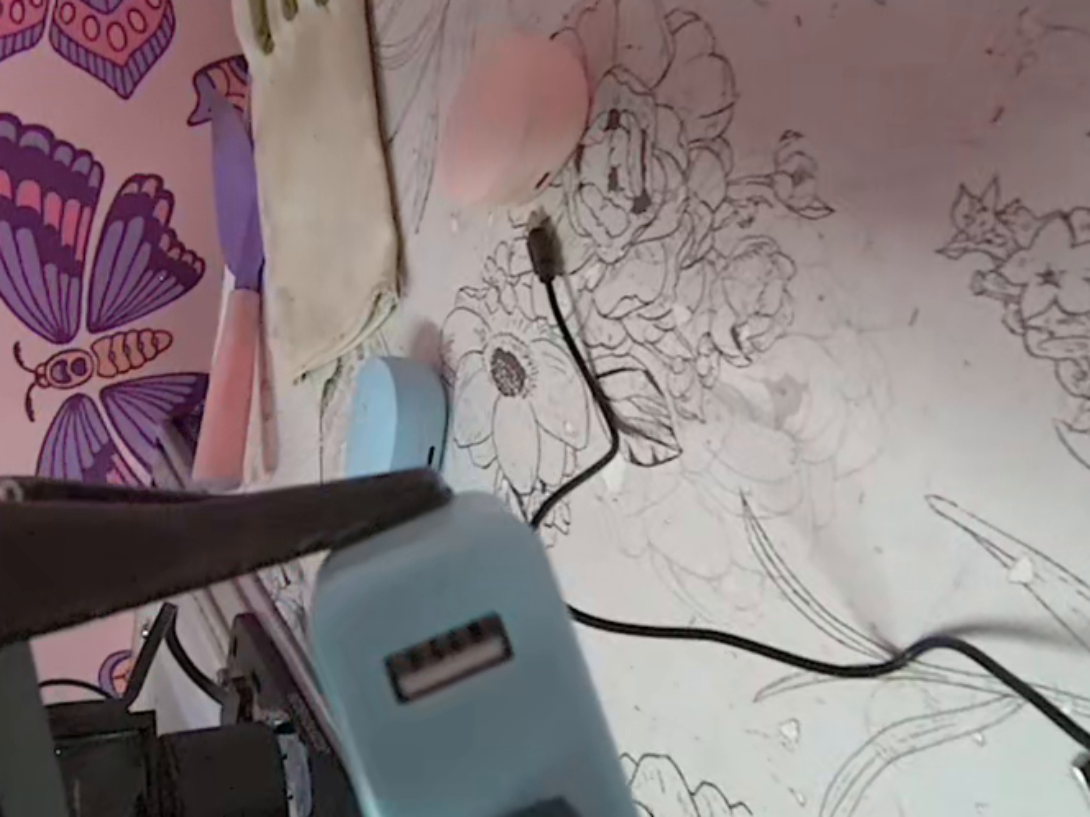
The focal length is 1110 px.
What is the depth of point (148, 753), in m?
0.49
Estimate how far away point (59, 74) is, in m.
0.68
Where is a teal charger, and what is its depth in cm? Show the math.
Pixel: (458, 689)
Edge pixels: (353, 779), (596, 697)
Size in pixels = sqrt((596 - 353)^2 + (779 - 697)^2) = 256 px
Real size: about 2.5 cm
Depth = focal length * real size / size in pixels = 1110 * 2.5 / 256 = 10.8 cm
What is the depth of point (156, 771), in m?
0.49
